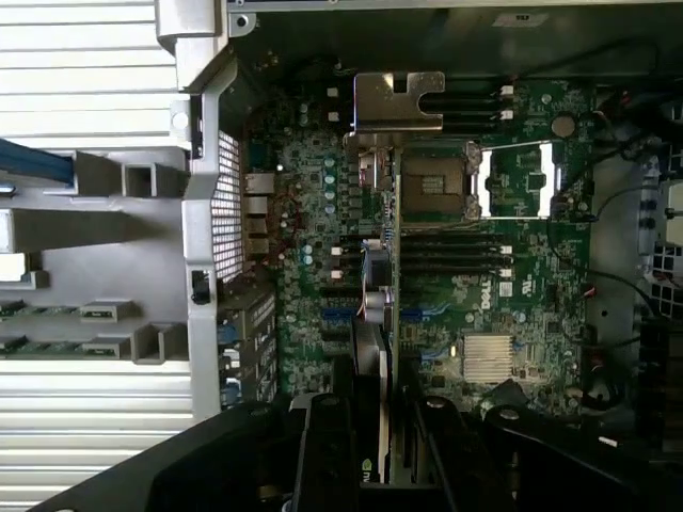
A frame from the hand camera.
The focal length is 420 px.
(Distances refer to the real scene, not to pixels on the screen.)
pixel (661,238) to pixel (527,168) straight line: 117 mm
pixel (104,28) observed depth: 389 mm
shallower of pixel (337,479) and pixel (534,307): pixel (337,479)
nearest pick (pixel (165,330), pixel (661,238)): pixel (661,238)
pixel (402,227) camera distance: 378 mm
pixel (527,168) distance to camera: 369 mm
